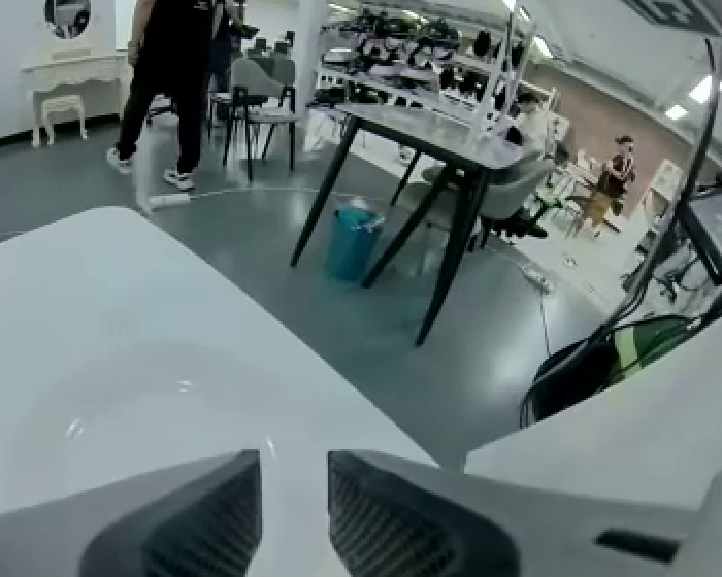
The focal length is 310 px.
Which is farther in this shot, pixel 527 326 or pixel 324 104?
pixel 324 104

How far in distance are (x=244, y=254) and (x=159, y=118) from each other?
2.898 metres

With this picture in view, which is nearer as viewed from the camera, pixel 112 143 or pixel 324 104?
pixel 112 143

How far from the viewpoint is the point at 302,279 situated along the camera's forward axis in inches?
57.99

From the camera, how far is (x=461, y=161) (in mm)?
980

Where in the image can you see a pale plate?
[141, 400]

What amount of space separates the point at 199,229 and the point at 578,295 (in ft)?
8.966

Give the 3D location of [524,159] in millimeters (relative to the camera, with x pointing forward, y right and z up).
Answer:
(1368, 775, 593)

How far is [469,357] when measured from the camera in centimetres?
140.8

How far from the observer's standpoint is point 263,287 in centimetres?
136.0

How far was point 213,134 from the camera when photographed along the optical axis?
277.9 centimetres

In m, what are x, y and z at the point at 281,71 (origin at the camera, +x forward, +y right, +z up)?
(2.448, -0.638, 1.996)

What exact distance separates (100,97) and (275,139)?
1.994 m

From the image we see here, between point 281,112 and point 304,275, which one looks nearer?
point 304,275

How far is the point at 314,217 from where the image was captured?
132.9 cm

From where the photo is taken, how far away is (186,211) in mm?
1649

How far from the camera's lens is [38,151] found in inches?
69.57

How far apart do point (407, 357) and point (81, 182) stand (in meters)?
2.407
